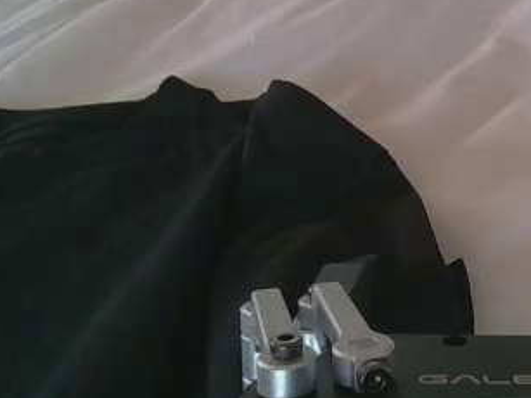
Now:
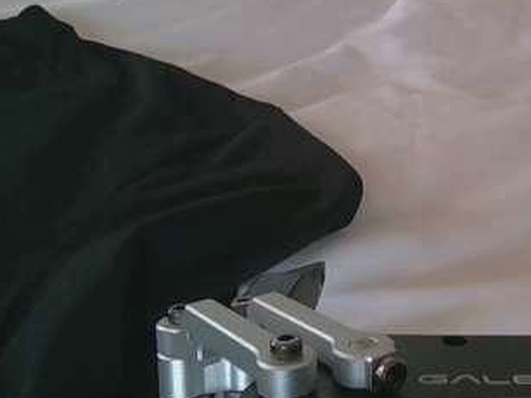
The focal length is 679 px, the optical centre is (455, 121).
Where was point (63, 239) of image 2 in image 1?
hidden
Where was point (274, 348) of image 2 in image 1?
on the gripper
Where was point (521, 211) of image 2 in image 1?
out of view
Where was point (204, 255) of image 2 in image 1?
hidden
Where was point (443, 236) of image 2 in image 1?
out of view
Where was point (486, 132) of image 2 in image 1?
out of view
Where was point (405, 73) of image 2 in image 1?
out of view
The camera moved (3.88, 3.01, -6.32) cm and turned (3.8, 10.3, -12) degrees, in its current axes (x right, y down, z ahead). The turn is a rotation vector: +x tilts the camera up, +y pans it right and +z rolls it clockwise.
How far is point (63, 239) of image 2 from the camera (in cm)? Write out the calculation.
Match in image 1: hidden, so can't triangulate
Depth ~ 25.0 cm
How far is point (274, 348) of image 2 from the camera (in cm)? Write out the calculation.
Match in image 1: it moves with the camera, so can't triangulate
Depth ~ 12.4 cm
